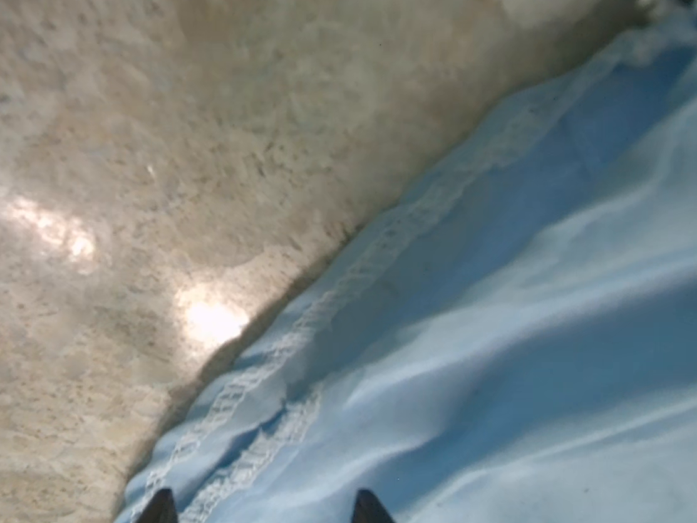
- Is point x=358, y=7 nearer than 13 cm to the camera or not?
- yes
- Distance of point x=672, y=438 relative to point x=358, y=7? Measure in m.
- About 0.15 m, straight-line.
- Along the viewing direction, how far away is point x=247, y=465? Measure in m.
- Close to 0.12 m.
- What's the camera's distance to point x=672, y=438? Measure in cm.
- Roughly 14 cm from the viewpoint.
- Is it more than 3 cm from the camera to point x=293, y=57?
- yes
